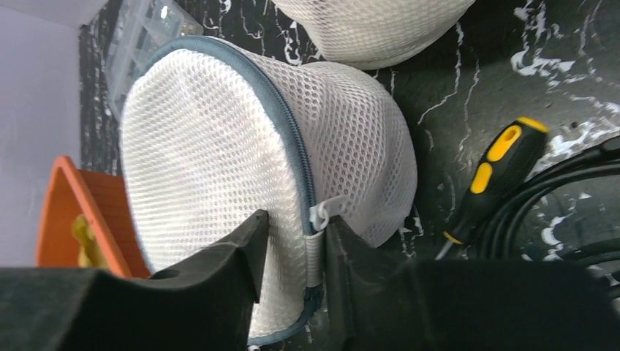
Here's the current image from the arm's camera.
In the camera image, which side of the yellow-handled screwdriver @ 490,175, right or left, is the one nearer the gripper?
Answer: Left.
Trimming one side off the image so that the yellow-handled screwdriver @ 490,175 is cut out, which side goes, the left or right?
Answer: Right.
Would you be wrong to say the bag @ 212,146 is in neither the centre nor the right of the picture?
Answer: No.
